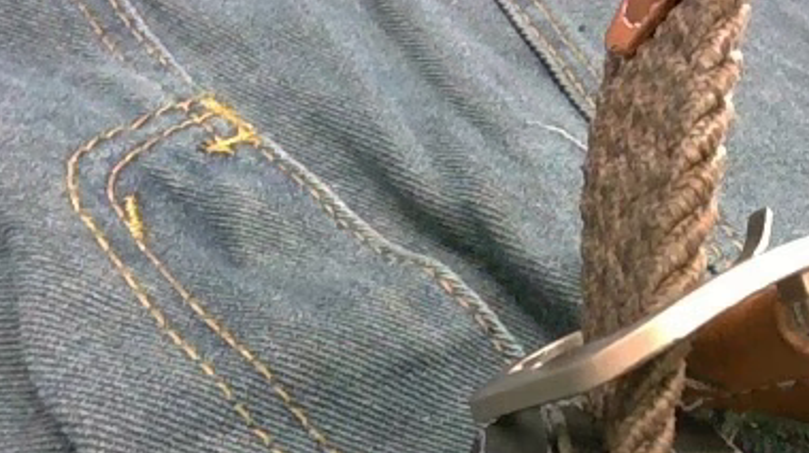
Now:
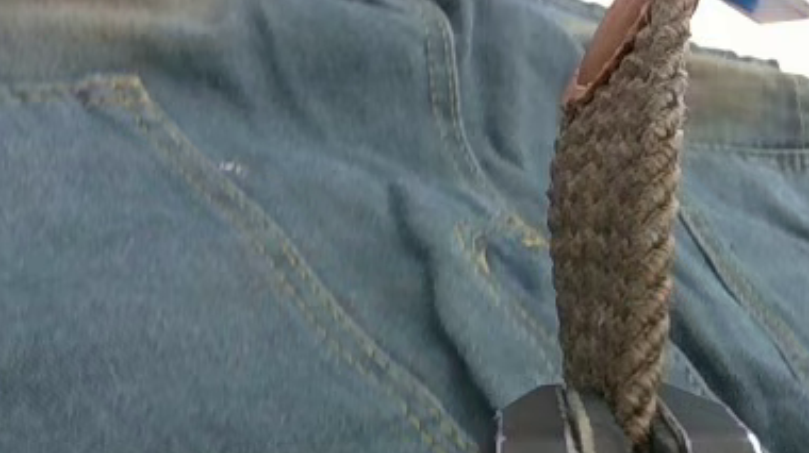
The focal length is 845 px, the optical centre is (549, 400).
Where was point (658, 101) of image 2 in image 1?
moved
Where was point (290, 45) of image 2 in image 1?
out of view
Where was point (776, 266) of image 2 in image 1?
hidden
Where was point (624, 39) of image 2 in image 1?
on the gripper
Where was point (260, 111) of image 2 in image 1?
out of view
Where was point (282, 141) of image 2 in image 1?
out of view
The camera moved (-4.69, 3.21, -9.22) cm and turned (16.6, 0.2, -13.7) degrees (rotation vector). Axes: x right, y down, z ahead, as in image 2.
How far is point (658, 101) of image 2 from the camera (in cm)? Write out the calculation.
In image 1: it moved, so can't triangulate
Depth ~ 8.1 cm
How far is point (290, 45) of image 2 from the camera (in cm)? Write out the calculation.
In image 1: out of view, so can't triangulate
Depth ~ 27.0 cm
